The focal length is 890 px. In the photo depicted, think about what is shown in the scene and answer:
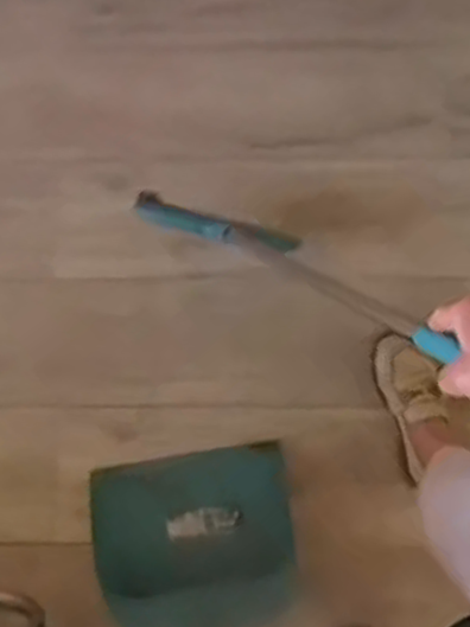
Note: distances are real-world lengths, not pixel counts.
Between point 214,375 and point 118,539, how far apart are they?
286mm

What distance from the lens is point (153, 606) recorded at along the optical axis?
4.051 ft

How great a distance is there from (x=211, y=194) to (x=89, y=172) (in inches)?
7.71

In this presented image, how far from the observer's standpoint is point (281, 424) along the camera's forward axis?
1.333m

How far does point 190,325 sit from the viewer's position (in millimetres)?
1386

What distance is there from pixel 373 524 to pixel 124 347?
18.43 inches

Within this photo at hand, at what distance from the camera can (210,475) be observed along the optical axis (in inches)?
51.74

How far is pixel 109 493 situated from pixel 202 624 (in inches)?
8.75

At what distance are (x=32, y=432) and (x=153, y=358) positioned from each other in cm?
21.6

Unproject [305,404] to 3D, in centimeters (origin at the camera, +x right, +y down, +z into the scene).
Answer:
(10.6, 13.8, 135.4)

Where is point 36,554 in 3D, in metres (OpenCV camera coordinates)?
(-0.285, 0.344, 1.272)

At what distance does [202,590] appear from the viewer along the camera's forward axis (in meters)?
1.257

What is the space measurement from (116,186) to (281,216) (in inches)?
10.53

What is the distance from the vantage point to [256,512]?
1302mm

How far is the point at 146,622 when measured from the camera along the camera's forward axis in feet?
4.011

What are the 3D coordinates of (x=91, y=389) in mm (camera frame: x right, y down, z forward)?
(-221, 117, 1366)

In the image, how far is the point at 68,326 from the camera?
1.426 metres

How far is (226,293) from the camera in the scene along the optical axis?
1.353 m
